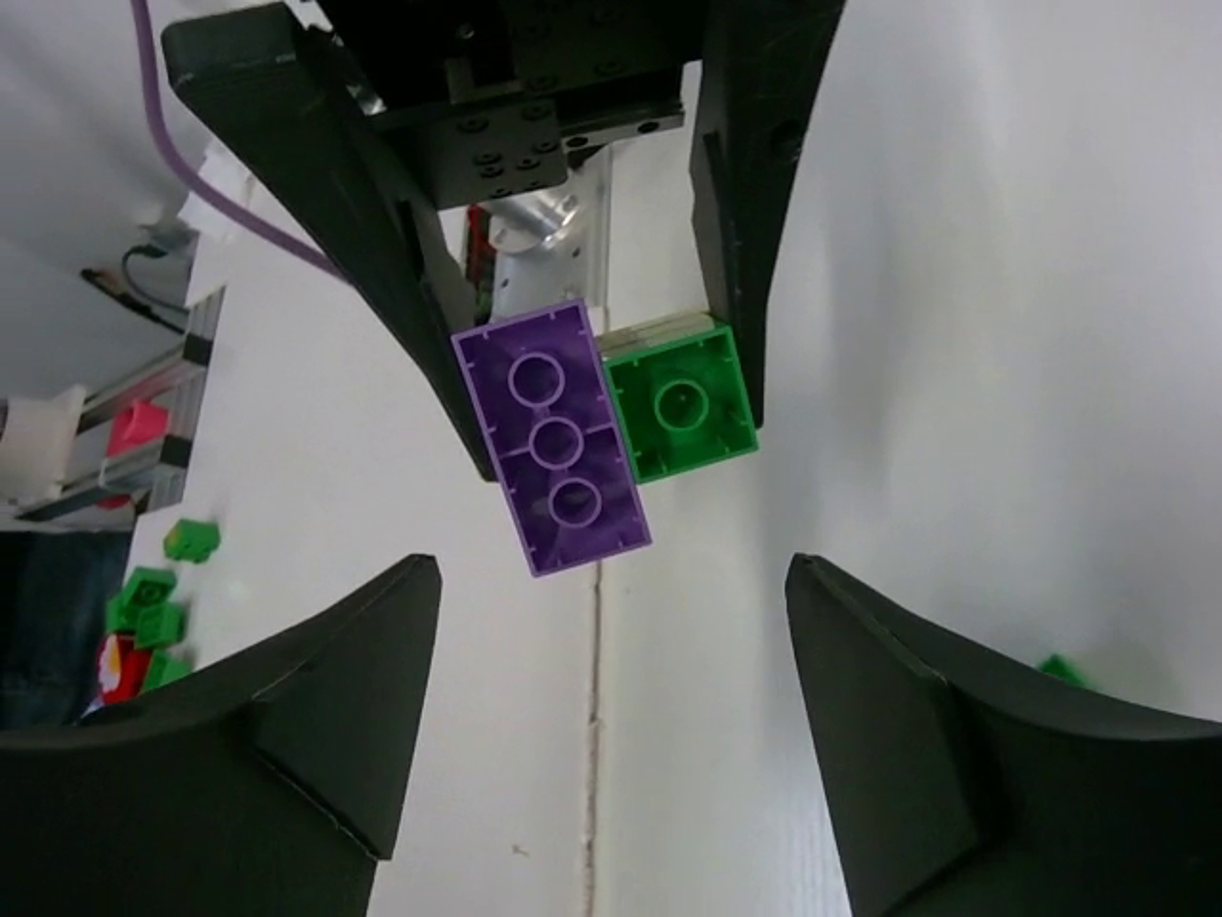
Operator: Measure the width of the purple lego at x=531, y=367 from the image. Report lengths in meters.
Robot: around 0.031 m
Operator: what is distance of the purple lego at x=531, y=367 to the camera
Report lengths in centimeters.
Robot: around 18.2 cm
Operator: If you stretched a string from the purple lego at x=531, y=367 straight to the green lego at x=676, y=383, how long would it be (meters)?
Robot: around 0.035 m
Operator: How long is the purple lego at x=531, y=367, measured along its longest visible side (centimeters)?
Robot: around 6.4 cm
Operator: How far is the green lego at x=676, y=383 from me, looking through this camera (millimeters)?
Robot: around 181 mm
